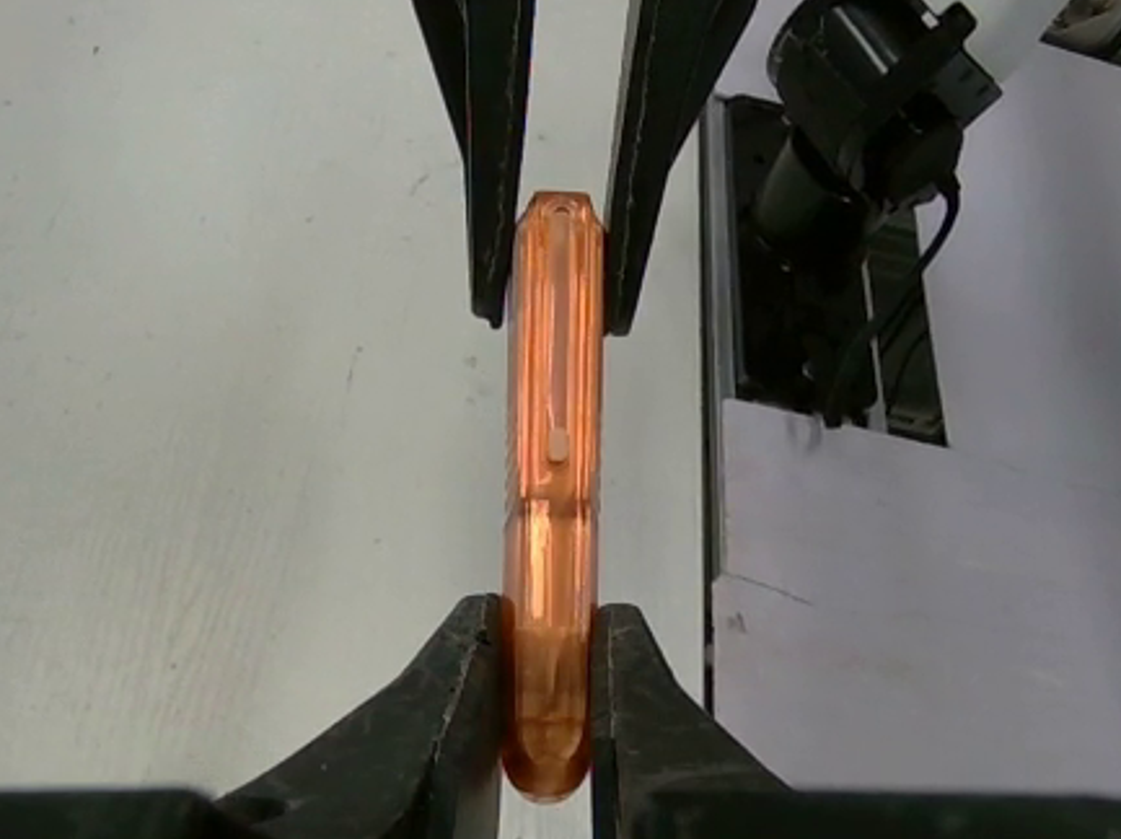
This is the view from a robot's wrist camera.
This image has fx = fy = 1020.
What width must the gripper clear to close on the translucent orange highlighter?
Approximately 0.012 m
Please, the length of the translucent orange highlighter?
Approximately 0.083 m
